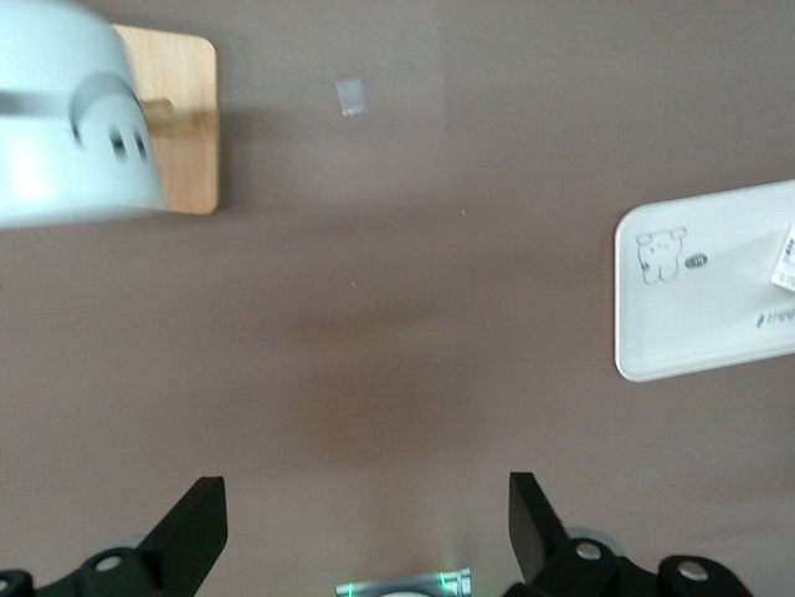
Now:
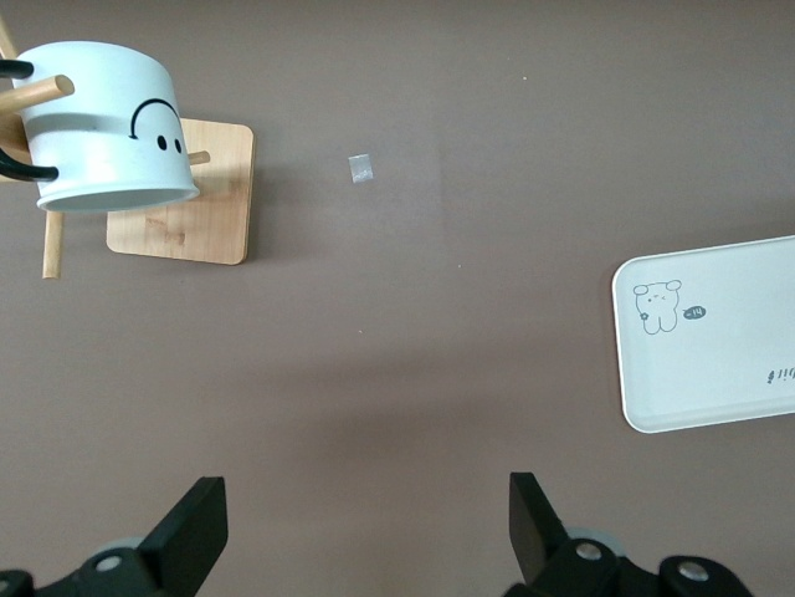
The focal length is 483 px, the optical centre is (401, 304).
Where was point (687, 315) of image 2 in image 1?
[688, 263]
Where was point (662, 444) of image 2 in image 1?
[648, 386]
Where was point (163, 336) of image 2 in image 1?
[129, 294]
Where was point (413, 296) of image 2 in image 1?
[410, 246]
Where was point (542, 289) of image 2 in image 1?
[548, 237]
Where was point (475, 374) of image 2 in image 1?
[472, 326]
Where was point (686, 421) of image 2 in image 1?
[673, 365]
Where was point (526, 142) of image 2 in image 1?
[544, 68]
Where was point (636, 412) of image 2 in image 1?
[628, 358]
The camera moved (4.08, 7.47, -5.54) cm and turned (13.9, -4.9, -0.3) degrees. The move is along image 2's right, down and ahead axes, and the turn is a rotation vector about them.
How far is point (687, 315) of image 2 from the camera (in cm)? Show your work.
Same point in image 1: (688, 263)
Lens distortion: small
Corrected for the turn = (688, 263) rotated by (-13.9, 4.9, 0.3) degrees = (750, 384)
Shift in y = 384 - 315 = 69 px
Pixels from centre = 384 - 304 = 80 px
Depth = (focal length * move down - pixels from centre * move ahead) / shift = (483 * 7.47 - 80 * (-5.54)) / 69 = (3608.01 - (-443.2)) / 69 = 4051.21 / 69 = 58.7 cm
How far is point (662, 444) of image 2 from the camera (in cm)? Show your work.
Same point in image 1: (648, 386)
Lens distortion: small
Corrected for the turn = (648, 386) rotated by (-13.9, 4.9, 0.3) degrees = (724, 524)
Shift in y = 524 - 444 = 80 px
Pixels from centre = 524 - 304 = 220 px
Depth = (focal length * move down - pixels from centre * move ahead) / shift = (483 * 7.47 - 220 * (-5.54)) / 80 = (3608.01 - (-1218.8)) / 80 = 4826.81 / 80 = 60.3 cm
